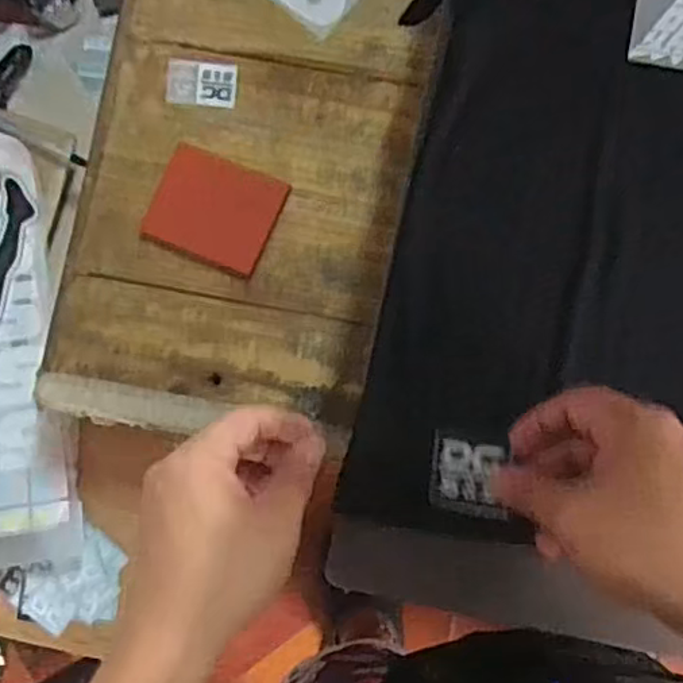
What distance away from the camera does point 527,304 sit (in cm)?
43.2

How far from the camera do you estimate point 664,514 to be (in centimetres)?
29.8

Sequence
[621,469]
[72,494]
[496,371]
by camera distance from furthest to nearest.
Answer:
[72,494] > [496,371] > [621,469]

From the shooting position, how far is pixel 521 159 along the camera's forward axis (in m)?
0.449

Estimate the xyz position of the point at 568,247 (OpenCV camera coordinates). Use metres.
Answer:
(0.129, -0.052, 0.436)

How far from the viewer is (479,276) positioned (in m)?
0.437

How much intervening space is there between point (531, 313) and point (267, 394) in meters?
0.223

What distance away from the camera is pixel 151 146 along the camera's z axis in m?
0.617

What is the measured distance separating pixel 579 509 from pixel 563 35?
285 mm

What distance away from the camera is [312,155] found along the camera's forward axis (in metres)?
0.603

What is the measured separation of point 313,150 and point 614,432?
356 mm

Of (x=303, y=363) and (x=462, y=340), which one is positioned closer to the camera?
(x=462, y=340)

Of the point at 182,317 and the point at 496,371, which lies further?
the point at 182,317

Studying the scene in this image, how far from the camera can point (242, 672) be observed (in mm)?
1206

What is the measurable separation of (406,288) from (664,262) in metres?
0.145

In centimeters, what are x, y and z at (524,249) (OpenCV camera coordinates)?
(10.4, -5.2, 43.9)

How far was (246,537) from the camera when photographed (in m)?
0.343

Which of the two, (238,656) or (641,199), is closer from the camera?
(641,199)

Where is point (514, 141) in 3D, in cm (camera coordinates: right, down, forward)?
(10.0, -11.4, 45.0)

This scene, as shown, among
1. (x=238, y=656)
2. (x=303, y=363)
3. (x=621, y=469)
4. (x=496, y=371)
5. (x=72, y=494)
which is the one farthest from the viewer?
(x=238, y=656)

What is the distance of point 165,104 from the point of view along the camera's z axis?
2.037ft
